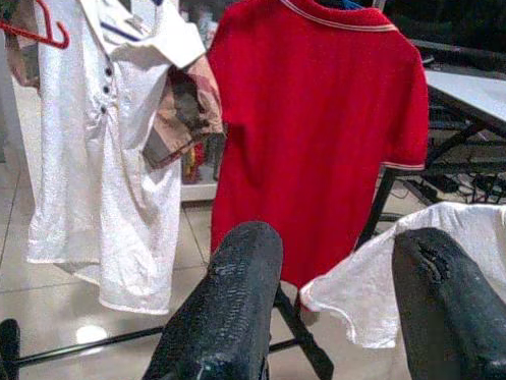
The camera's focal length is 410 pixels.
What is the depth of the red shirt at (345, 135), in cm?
79.5
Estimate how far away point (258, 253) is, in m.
0.08
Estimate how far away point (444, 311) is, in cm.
7.1
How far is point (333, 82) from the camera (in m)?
0.74
